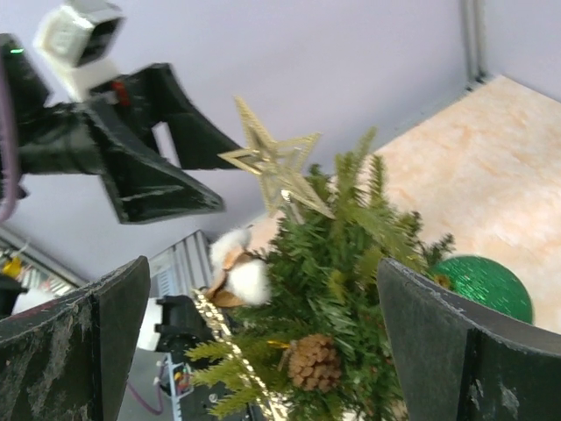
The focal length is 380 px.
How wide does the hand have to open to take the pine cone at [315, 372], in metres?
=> 0.035
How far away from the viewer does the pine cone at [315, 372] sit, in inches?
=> 9.8
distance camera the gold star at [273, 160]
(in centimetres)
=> 23.8
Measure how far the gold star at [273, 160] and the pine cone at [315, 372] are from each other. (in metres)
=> 0.141
